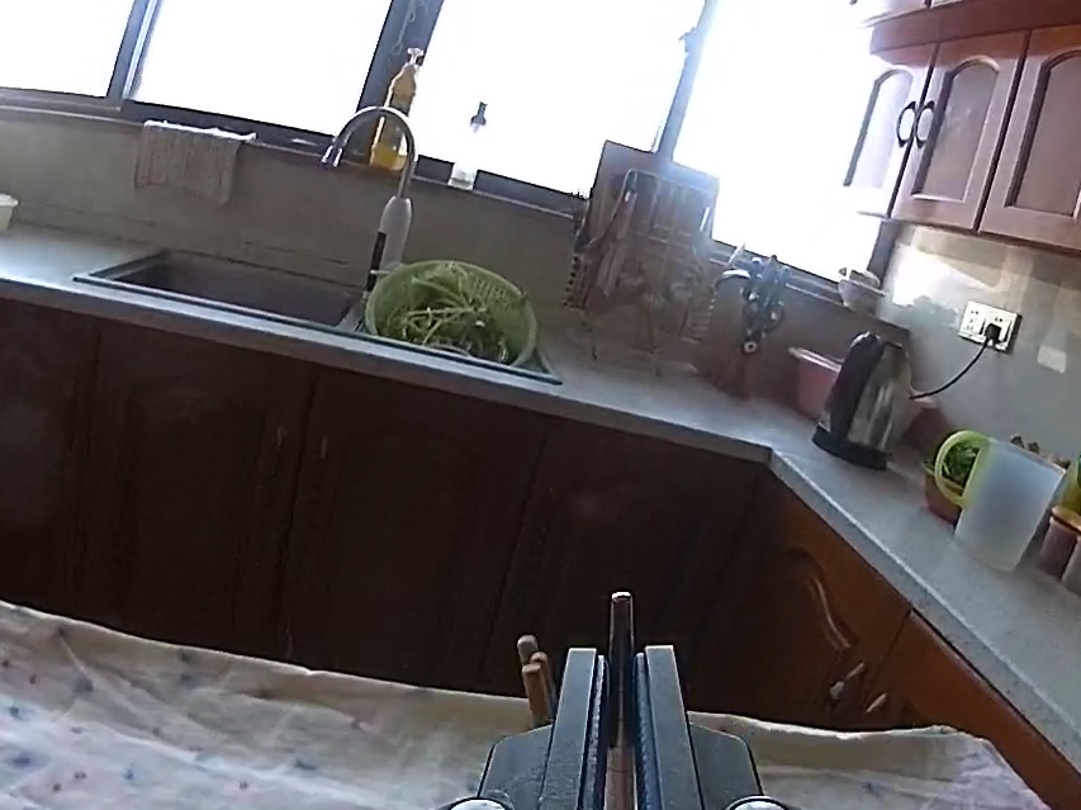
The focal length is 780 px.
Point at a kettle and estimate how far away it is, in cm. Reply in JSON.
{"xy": [863, 421], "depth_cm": 133.9}
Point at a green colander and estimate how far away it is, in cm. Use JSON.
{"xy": [441, 301], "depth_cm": 136.0}
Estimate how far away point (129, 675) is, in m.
0.384
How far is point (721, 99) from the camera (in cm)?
176.5
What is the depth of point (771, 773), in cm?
49.8
